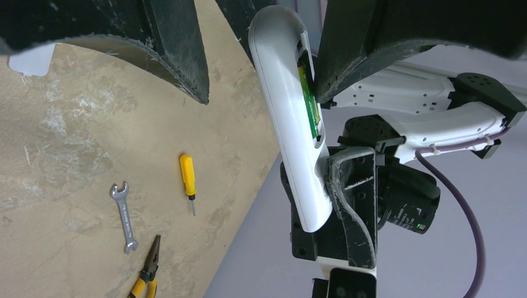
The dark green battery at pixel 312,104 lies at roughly 0.141m from the camera.
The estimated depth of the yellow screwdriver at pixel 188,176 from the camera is 0.450m.
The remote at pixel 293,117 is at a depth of 0.134m.
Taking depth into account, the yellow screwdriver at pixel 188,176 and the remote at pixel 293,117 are 0.349m apart.
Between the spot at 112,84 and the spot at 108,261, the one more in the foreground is the spot at 112,84.
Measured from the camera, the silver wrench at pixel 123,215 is 0.378m away.
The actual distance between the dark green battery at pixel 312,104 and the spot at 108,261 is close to 0.399m.
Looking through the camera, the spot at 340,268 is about 0.257m away.
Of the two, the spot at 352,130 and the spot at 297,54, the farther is the spot at 352,130.
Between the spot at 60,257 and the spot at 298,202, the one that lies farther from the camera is the spot at 60,257.
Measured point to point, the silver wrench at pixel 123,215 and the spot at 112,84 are 0.188m apart.
